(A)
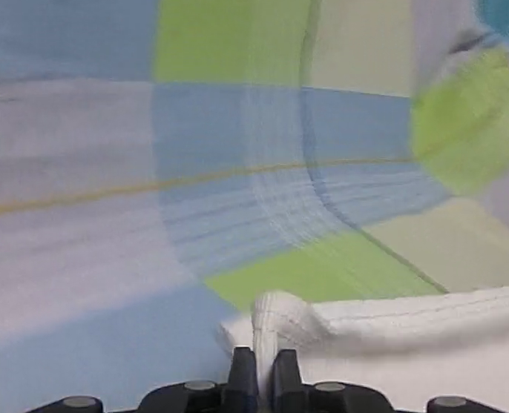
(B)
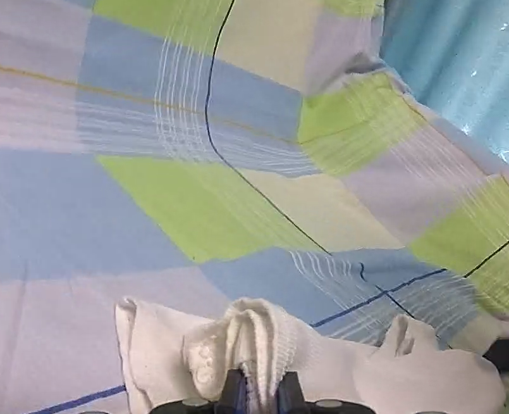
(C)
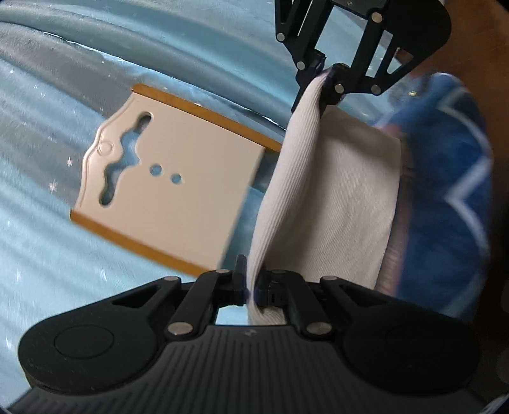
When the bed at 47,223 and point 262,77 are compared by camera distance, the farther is point 262,77.
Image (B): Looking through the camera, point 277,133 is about 24.7 inches away.
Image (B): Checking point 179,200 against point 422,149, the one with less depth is point 179,200.
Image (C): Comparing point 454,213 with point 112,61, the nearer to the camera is point 454,213.
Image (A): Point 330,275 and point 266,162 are 4.3 inches apart.
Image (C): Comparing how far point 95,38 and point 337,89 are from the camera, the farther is point 95,38.
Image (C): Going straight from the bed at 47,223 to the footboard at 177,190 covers 13.1 inches.
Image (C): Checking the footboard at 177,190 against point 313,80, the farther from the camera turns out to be the footboard at 177,190.
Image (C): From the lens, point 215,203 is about 22.6 inches away.
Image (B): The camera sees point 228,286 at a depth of 12.1 inches.
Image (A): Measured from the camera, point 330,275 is 15.5 inches away.
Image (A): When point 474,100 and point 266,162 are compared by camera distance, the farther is point 474,100.
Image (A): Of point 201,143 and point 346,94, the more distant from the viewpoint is point 346,94.
